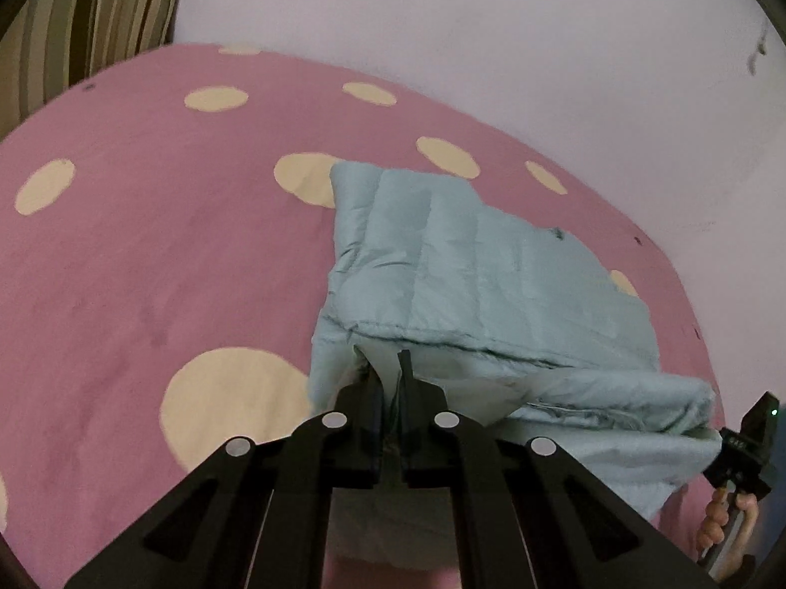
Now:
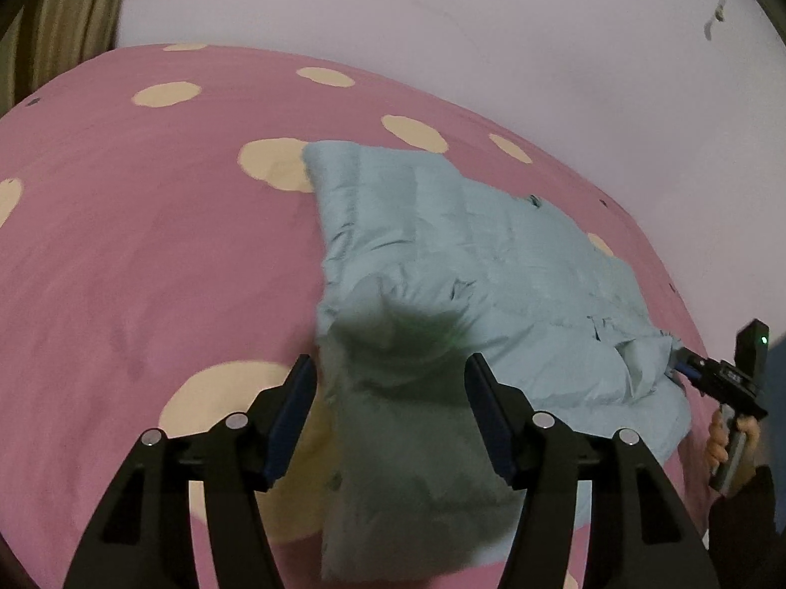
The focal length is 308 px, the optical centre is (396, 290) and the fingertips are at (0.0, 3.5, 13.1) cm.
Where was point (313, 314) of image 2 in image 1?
[313, 317]
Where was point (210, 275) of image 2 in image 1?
[232, 272]
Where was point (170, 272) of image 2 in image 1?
[198, 265]
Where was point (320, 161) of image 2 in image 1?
[343, 181]
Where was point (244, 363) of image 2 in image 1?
[247, 349]
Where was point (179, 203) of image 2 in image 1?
[215, 206]
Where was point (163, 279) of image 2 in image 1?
[192, 270]
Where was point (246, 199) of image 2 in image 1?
[274, 209]
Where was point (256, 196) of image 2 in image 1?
[284, 207]
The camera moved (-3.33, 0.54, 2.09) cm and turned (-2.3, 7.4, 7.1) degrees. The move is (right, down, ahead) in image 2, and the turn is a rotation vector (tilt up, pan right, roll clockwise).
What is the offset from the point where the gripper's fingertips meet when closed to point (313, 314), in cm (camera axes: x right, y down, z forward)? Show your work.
Same point in image 1: (313, 317)
Lens distortion: small
Corrected for the turn = (313, 317) rotated by (2.3, -7.4, -7.1) degrees = (272, 318)
Disparity in x = 272 - 313 = -41 px
Pixels from centre = 272 - 396 = -124 px
Depth = (focal length * move right - pixels from centre * move ahead) / disparity = (308 * (-3.33) - (-124) * 2.09) / (-41) = (-1025.64 - (-259.16)) / (-41) = -766.48 / (-41) = 18.7 cm
Right of the camera = (x - centre x) * depth / focal length = (313 - 396) * 18.7 / 308 = -5.0 cm
Down from the camera = (y - centre y) * depth / focal length = (314 - 290) * 18.7 / 308 = 1.5 cm
From the fingertips = (right, down, depth) - fingertips = (-5.0, 1.5, 18.7) - (0.0, 3.5, 13.1) = (-5.0, -2.0, 5.6) cm
Between the fingers? no
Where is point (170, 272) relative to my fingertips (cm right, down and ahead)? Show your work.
Same point in image 1: (198, 265)
Lens distortion: too large to triangulate
Estimated depth: about 16.2 cm
Right of the camera: about -14.9 cm
Down from the camera: about -1.2 cm
From the fingertips = (right, down, depth) - fingertips = (-14.9, -1.2, 16.2) - (0.0, 3.5, 13.1) = (-14.9, -4.7, 3.1) cm
Between the fingers? no
